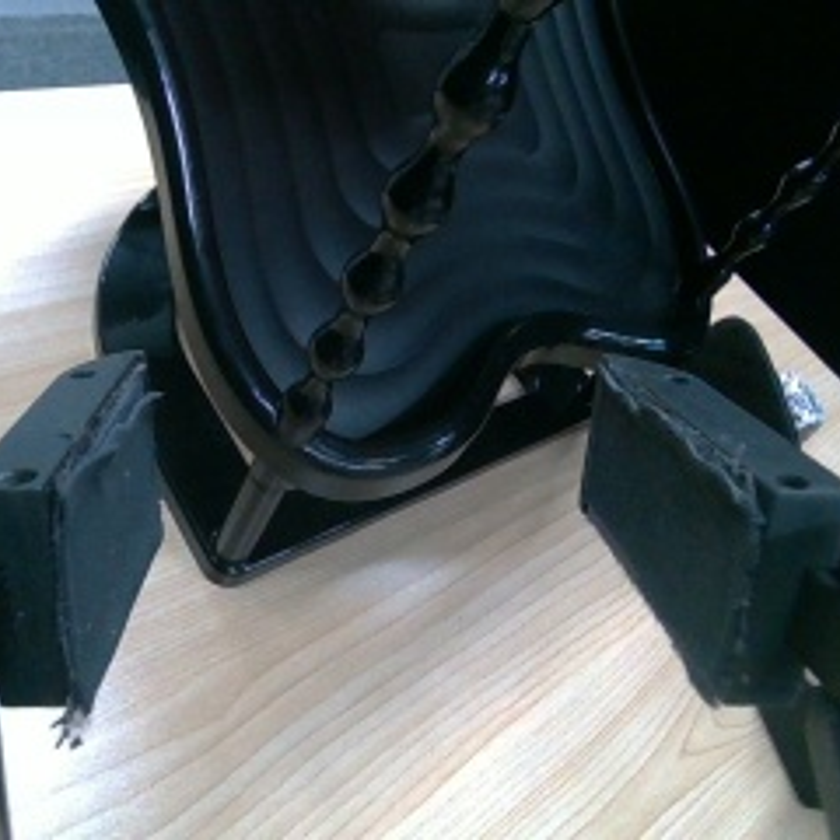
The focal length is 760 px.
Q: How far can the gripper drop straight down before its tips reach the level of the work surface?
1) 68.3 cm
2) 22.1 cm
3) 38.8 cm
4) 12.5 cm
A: 2
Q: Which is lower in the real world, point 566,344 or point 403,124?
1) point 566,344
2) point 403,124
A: 1
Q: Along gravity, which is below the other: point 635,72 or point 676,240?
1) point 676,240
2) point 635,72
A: 1
